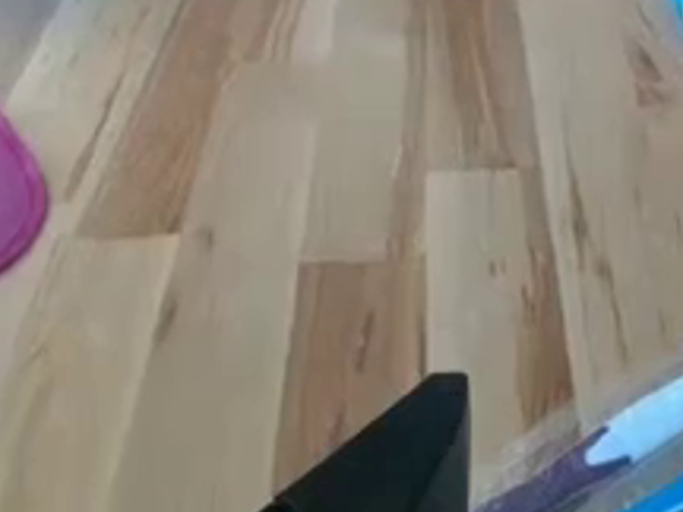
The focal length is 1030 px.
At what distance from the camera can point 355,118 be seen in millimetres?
424

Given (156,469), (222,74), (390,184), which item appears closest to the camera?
(156,469)

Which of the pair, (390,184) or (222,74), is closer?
(390,184)

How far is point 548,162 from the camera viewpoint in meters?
0.387

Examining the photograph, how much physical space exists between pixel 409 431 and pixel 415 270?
260mm

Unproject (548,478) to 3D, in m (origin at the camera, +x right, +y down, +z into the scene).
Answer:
(0.056, 0.060, 0.272)

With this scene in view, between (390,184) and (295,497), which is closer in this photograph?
(295,497)

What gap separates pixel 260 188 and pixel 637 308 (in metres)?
0.150

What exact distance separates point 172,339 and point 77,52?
0.201m

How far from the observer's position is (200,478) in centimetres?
29.5

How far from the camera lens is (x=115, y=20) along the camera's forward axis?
509 millimetres

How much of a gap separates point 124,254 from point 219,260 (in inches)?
1.36

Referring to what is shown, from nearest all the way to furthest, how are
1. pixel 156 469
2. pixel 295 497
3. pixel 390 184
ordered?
pixel 295 497 < pixel 156 469 < pixel 390 184

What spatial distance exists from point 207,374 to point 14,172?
14.2 cm

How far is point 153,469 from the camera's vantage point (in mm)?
301

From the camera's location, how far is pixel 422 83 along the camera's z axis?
1.444ft

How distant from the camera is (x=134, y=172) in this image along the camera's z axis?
1.355ft

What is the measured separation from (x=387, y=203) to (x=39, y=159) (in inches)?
5.62

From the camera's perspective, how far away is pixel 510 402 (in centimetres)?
30.1

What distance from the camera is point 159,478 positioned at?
297mm

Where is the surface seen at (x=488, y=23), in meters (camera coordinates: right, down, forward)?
(0.069, -0.108, 0.473)

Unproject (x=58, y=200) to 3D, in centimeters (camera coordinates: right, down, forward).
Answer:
(-10.3, -2.1, 40.4)
